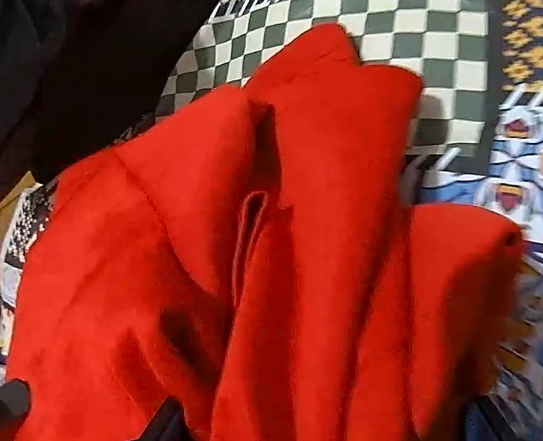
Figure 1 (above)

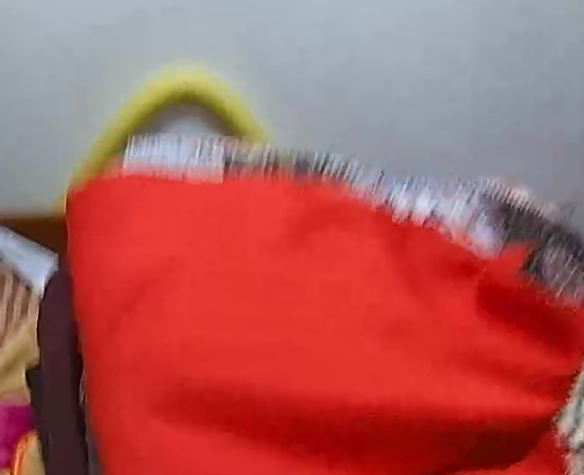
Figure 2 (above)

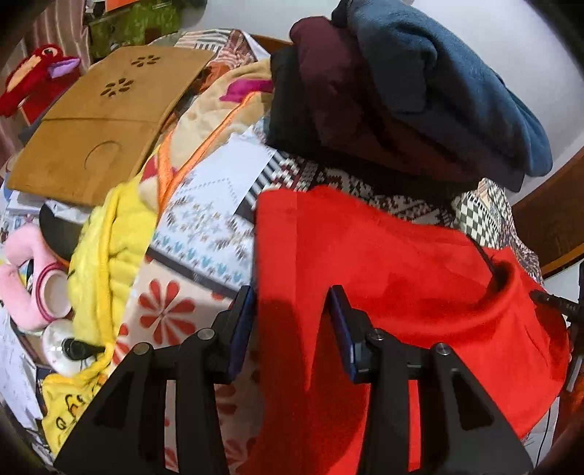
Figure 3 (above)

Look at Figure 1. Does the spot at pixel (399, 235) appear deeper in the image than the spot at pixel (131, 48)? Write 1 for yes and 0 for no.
0
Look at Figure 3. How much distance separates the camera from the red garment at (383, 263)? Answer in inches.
That's 5.4 in.
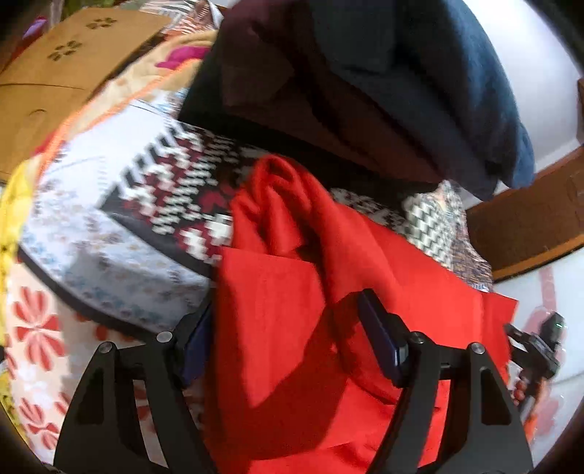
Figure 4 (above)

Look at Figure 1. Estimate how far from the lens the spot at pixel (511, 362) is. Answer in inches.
About 3.6 in.
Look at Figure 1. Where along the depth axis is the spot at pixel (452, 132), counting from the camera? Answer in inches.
The depth is 5.0 in.
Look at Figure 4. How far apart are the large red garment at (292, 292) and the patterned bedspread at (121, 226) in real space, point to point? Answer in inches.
It's about 3.3 in.
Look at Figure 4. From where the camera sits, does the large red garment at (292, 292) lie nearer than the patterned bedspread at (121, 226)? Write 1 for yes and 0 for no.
0
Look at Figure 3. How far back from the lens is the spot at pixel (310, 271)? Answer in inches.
4.6 in from the camera.
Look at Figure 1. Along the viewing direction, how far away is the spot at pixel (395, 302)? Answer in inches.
Estimated at 3.6 in.
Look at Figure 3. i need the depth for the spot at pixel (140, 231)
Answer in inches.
Close to 5.1 in.
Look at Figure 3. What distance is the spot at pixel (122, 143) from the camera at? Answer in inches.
Approximately 9.6 in.
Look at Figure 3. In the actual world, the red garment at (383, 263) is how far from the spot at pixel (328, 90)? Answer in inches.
I get 4.6 in.
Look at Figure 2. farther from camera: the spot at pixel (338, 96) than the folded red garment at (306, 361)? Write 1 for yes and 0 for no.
1
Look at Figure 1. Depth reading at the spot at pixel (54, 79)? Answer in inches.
It's 8.6 in away.
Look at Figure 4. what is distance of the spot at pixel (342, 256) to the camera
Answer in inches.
Its depth is about 4.4 in.
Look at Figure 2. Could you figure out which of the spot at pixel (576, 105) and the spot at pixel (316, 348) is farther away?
The spot at pixel (576, 105), by depth.
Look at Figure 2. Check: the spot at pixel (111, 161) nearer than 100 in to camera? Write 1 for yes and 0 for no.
1
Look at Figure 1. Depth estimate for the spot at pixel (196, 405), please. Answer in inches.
The spot at pixel (196, 405) sits about 3.8 in away.
